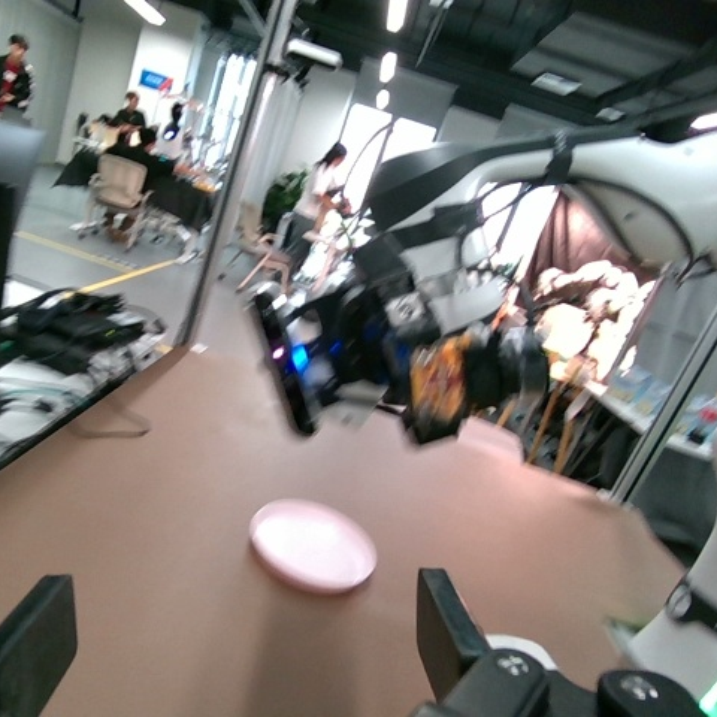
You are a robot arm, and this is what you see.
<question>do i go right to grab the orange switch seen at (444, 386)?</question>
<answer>Yep</answer>
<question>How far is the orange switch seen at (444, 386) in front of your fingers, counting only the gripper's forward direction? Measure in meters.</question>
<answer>Around 0.32m</answer>
